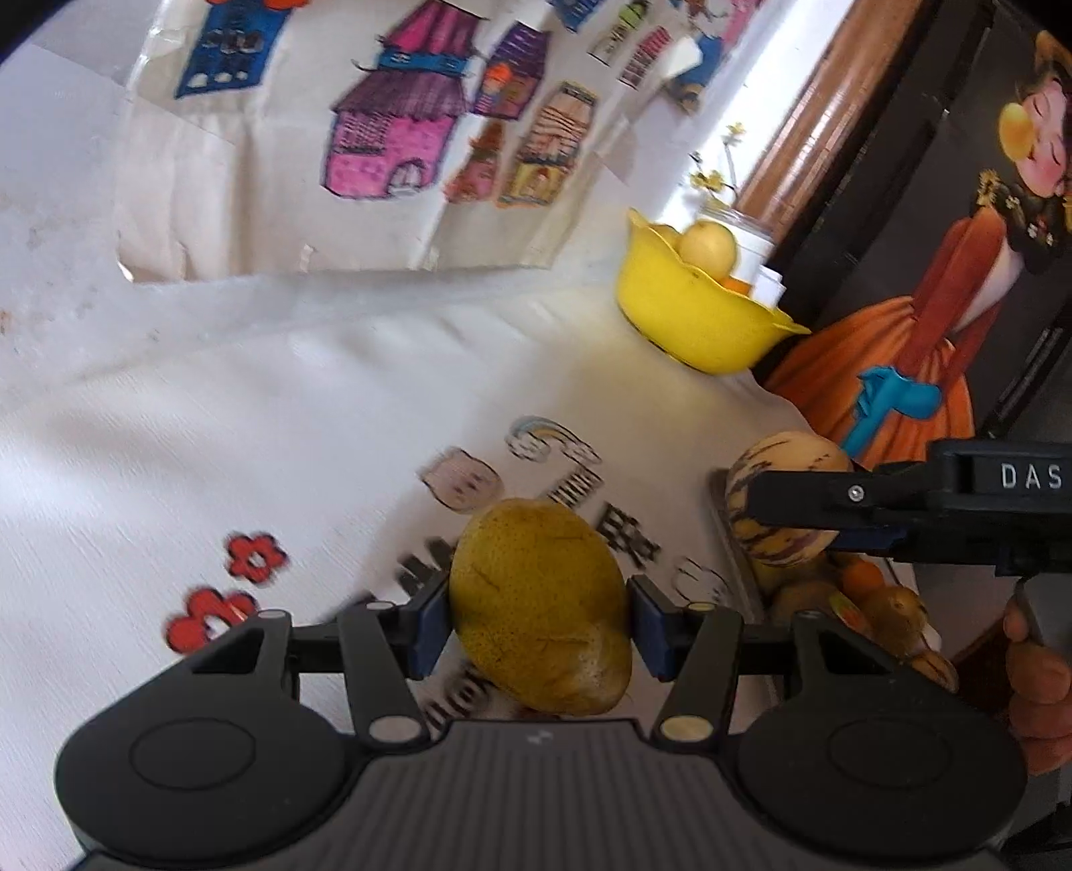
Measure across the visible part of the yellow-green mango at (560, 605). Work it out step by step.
Real size ≈ 4.8 cm
Edge pixels: (451, 614), (628, 601)
Apparent size = √((628 − 451)² + (614 − 601)²) = 177 px
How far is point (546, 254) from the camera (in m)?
0.41
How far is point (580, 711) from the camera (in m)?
0.12
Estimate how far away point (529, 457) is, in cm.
25.1
